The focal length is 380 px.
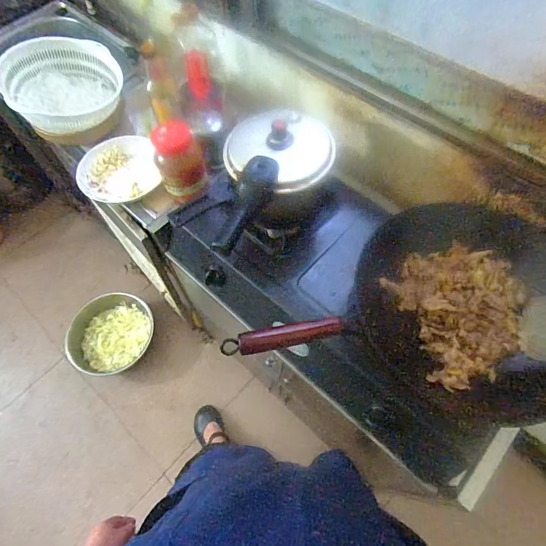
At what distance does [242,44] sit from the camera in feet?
2.892

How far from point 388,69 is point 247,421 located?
1.210 meters

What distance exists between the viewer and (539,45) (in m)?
0.552

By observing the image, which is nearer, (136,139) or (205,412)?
(136,139)

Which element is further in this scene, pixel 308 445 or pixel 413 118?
pixel 308 445

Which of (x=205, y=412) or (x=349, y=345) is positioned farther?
(x=205, y=412)

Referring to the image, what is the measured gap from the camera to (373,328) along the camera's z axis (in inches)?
26.94

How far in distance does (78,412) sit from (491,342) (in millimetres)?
1623

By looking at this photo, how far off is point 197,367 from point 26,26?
1.296 metres

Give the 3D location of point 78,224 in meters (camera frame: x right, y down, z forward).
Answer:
(-0.958, -0.240, 1.849)

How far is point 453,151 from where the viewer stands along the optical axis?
72.4 centimetres

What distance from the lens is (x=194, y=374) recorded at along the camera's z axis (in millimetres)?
1497

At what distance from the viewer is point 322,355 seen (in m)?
0.723

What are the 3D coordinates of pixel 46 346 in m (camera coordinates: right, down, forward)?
(-1.064, 0.345, 1.769)

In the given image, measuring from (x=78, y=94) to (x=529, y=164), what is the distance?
1016 millimetres

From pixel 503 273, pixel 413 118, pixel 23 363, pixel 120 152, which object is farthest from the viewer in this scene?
pixel 23 363

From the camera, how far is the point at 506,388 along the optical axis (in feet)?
1.961

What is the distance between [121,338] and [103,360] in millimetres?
102

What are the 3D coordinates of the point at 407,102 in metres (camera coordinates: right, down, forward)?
(0.265, -0.336, 0.742)

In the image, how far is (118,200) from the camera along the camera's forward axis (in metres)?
0.872

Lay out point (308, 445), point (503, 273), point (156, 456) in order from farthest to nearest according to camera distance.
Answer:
point (156, 456) → point (308, 445) → point (503, 273)

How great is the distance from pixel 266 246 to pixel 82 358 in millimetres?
1060

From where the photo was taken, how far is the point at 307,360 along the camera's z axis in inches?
28.81
